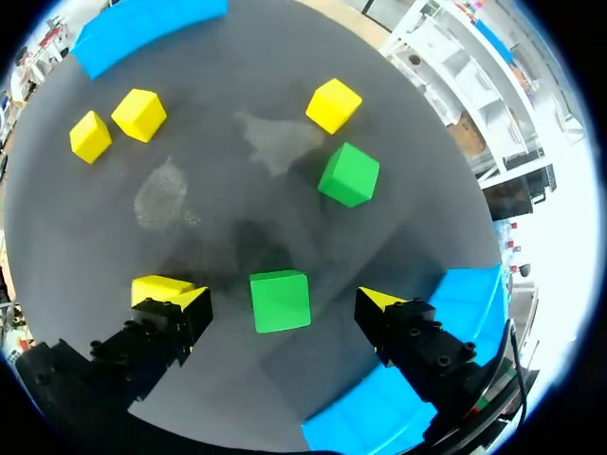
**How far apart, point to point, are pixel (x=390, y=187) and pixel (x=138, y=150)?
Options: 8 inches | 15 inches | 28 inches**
8 inches

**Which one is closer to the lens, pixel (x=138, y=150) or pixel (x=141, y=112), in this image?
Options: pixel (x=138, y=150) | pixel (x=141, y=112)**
pixel (x=141, y=112)

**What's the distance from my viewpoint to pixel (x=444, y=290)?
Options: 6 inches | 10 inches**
6 inches

